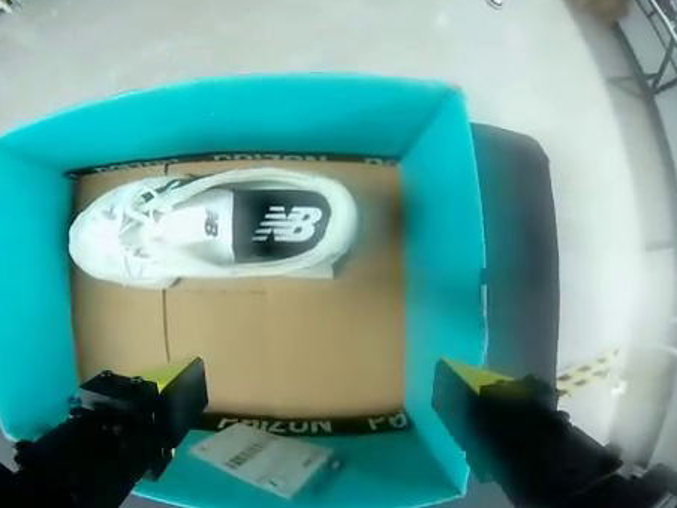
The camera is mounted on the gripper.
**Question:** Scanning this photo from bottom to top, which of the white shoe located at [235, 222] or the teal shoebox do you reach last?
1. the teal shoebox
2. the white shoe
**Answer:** 1

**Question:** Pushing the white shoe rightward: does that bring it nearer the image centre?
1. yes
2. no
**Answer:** 1

